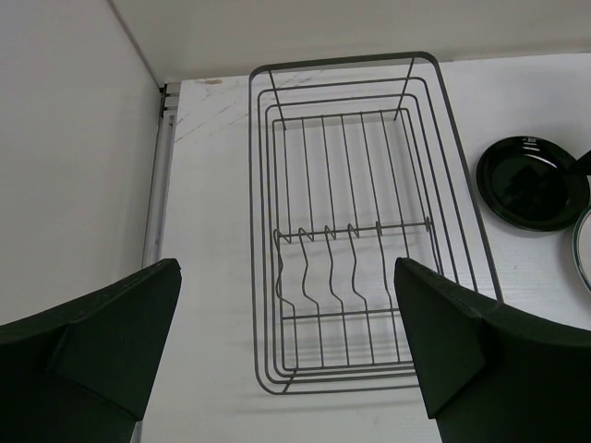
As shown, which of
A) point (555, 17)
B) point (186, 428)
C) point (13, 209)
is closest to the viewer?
point (13, 209)

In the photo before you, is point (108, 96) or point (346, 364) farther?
point (108, 96)

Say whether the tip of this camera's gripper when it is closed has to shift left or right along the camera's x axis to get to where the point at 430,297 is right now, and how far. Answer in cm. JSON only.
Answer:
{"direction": "right", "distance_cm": 4.8}

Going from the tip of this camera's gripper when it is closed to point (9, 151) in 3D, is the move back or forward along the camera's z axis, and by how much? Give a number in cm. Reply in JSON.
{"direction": "forward", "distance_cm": 17.1}

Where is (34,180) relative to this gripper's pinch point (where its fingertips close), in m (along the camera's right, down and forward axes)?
(-0.251, -0.061, 0.199)

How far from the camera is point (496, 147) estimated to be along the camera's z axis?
20.70 inches

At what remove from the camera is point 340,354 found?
0.448m

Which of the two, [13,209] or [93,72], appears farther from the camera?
[93,72]

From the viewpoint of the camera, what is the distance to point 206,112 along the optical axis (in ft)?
1.960

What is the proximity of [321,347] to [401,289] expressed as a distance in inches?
13.10

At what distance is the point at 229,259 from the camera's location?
1.648 ft

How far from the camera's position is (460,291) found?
0.344 ft

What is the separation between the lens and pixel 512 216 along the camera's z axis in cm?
48.8

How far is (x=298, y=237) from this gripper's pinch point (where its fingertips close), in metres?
0.358

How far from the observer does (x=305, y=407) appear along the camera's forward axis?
1.409 ft

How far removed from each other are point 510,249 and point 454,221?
0.080m

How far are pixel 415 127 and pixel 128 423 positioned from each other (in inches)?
21.84

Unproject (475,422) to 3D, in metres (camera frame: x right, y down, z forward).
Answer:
(0.043, 0.048, 0.087)

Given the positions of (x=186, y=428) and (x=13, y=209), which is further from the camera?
(x=186, y=428)

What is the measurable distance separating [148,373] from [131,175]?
0.476 m

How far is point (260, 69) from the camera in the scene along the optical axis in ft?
1.600

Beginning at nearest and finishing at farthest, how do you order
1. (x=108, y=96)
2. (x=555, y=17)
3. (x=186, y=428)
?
(x=186, y=428) → (x=108, y=96) → (x=555, y=17)

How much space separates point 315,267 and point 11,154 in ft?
1.147

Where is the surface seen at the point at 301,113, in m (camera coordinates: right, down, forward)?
(0.005, -0.183, 0.582)

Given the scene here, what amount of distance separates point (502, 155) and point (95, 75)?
569 millimetres

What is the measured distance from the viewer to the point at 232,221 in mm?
523

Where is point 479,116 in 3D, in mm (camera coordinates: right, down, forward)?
(285, -173, 563)
